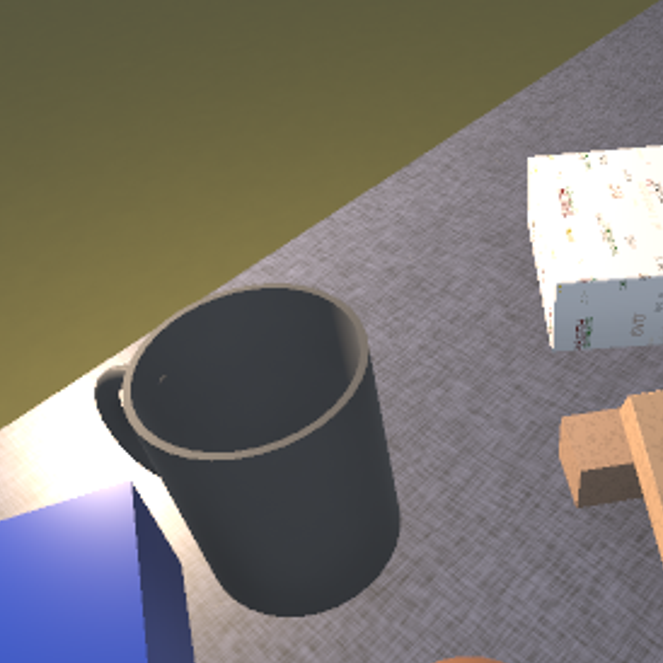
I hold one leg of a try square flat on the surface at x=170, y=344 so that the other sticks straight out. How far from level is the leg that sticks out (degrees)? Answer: Around 1 deg.
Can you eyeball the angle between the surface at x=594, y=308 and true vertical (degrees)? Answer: Around 0 deg.
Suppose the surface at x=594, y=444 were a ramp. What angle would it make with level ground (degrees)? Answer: Around 0 deg.
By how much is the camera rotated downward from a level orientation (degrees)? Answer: Around 41 deg.
